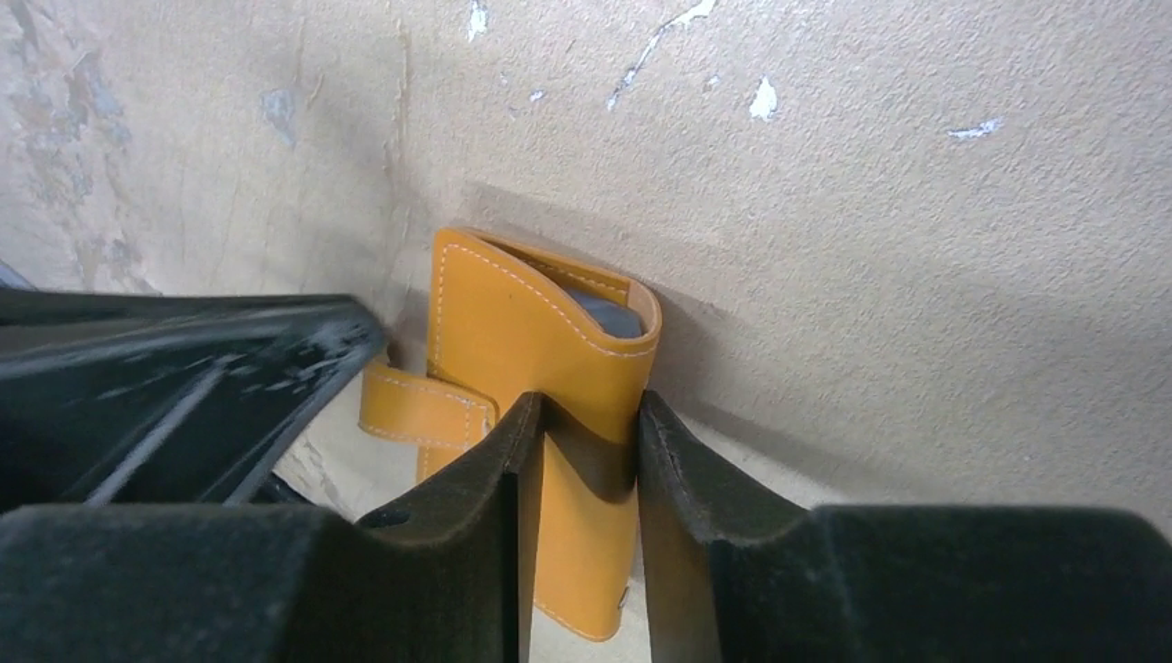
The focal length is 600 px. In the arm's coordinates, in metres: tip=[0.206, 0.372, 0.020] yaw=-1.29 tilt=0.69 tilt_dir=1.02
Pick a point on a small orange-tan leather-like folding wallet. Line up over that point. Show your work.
Small orange-tan leather-like folding wallet: pixel (518, 341)
Where the gripper would land: (590, 402)
Offset right in the picture ≈ -0.015 m
Offset up in the picture ≈ 0.016 m
Picture right, in the arm's axes = (cos(yaw), sin(yaw)) = (cos(-1.29), sin(-1.29)) = (0.277, -0.961)
Picture up, in the arm's axes = (-sin(yaw), cos(yaw)) = (0.961, 0.277)
Move = offset right × picture right + offset up × picture up = -0.015 × (0.277, -0.961) + 0.016 × (0.961, 0.277) = (0.011, 0.019) m
Goal = tip + move = (0.206, 0.372) + (0.011, 0.019) = (0.217, 0.391) m
Length of the move = √(0.011² + 0.019²) = 0.022 m
Lined up before moving (within 0.02 m)? 0.022 ≥ 0.02, so no
